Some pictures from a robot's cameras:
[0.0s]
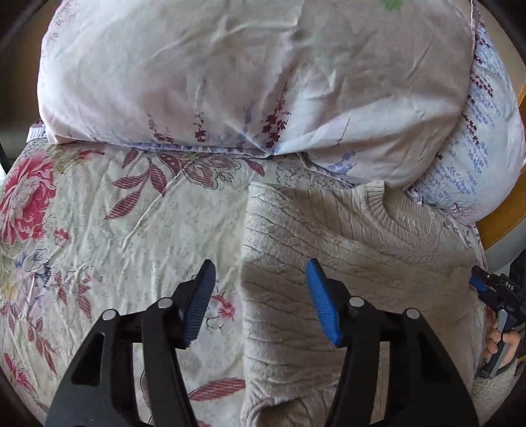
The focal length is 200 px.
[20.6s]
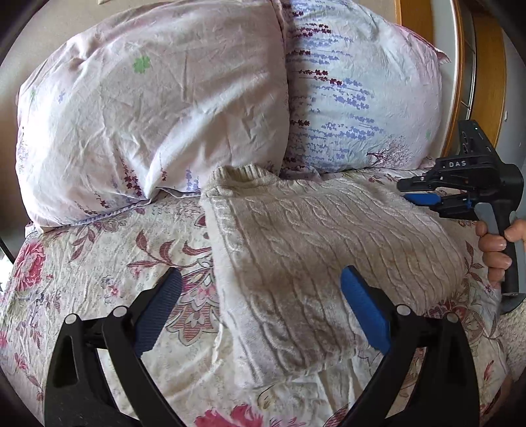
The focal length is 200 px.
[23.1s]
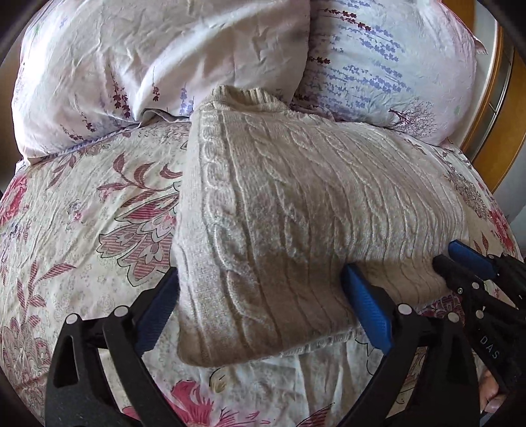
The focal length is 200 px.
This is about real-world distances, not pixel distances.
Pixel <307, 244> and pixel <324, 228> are 0.012 m apart.
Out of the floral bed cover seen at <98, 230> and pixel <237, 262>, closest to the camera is pixel <237, 262>.
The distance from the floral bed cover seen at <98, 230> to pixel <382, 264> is 0.206 m.
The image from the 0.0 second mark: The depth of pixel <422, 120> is 0.133 m.
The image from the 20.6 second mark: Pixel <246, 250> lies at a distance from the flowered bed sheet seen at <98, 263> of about 0.208 m.
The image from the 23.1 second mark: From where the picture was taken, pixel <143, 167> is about 0.178 m away.
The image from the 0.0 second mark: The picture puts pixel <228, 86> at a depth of 0.119 m.
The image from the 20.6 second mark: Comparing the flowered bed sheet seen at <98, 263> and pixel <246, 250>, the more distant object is the flowered bed sheet seen at <98, 263>.
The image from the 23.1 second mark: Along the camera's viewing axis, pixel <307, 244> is 0.083 m out.
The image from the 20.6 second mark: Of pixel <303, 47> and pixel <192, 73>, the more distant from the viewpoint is pixel <303, 47>.
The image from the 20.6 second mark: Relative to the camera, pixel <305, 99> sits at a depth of 0.276 m.
